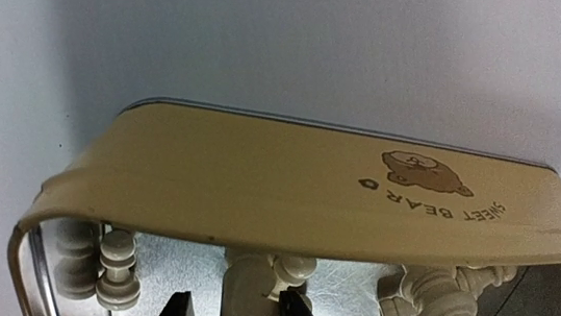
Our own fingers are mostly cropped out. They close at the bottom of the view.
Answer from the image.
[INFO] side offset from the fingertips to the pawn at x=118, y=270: 3.9 cm left
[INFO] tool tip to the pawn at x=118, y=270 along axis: 1.5 cm
